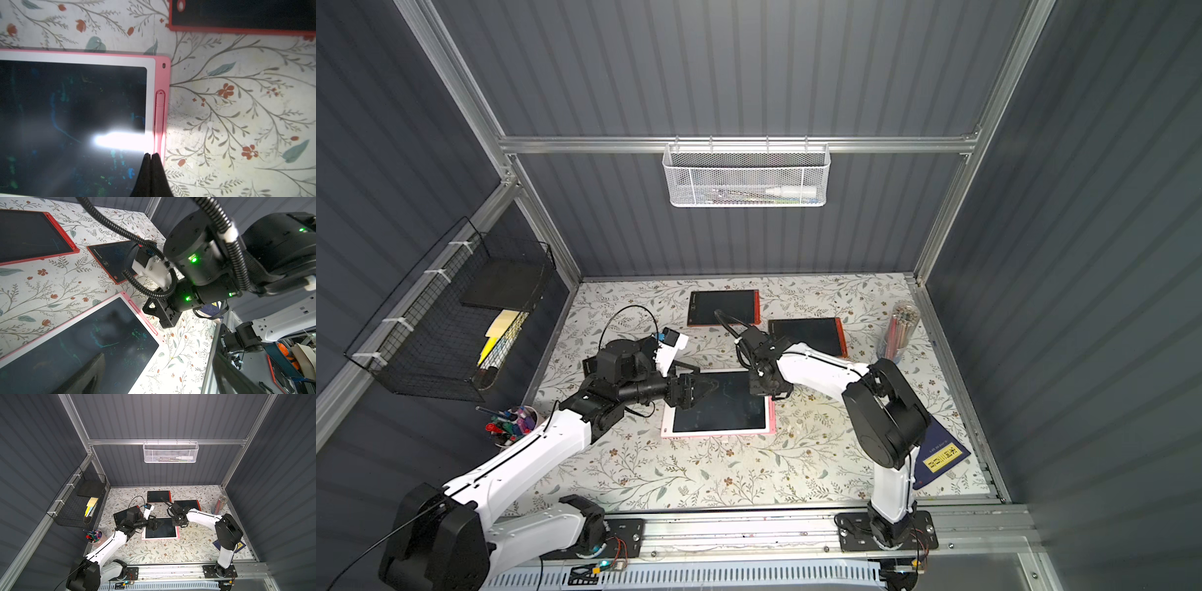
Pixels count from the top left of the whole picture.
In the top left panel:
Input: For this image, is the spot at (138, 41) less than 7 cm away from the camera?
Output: no
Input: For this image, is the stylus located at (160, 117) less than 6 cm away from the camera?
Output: no
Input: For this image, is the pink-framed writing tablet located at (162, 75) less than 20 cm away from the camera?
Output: yes
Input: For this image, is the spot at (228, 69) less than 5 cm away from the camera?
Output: no
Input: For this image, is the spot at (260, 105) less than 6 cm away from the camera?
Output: no
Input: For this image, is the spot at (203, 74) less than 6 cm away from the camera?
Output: no
